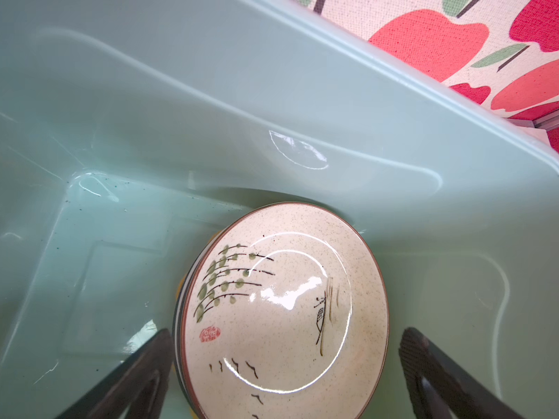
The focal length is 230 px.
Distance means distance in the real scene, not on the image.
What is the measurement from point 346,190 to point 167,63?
0.144 m

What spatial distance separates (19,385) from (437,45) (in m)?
0.517

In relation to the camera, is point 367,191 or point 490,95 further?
point 490,95

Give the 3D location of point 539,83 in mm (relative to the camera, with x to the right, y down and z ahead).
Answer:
(488, -220, 416)

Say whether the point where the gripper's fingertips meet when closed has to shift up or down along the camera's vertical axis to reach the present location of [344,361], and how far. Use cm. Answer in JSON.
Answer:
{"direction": "down", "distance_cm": 7.9}

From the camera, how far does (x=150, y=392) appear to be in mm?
83

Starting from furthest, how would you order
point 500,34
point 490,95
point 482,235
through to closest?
point 490,95 → point 500,34 → point 482,235

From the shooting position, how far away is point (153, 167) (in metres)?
0.201

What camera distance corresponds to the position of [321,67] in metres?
0.099

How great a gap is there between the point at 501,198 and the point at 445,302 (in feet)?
0.280

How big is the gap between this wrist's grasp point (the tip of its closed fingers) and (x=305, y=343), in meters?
0.135

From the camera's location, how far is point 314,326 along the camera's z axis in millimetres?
217

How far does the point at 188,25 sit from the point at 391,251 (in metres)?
0.243

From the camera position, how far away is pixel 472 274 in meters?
0.171

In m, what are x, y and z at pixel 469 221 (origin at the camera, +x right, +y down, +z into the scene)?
(0.143, 0.008, 0.171)

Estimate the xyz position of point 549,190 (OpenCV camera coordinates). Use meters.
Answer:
(0.161, -0.010, 0.133)

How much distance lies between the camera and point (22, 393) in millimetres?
181

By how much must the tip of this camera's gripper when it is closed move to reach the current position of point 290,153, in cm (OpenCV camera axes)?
(0.5, -8.4, 6.0)

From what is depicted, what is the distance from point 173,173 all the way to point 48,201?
0.098 m

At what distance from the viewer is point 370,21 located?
0.244 meters

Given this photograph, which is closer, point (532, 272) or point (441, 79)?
point (532, 272)

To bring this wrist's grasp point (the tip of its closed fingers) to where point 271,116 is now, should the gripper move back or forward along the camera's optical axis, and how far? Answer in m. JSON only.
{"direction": "forward", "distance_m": 0.032}

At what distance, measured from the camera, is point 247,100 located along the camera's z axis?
0.120 meters

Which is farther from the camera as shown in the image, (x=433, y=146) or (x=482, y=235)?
(x=482, y=235)

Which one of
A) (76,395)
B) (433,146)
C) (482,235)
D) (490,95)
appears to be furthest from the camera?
(490,95)

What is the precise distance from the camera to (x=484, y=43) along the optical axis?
300 millimetres

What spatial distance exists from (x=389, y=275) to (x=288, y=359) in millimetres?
126
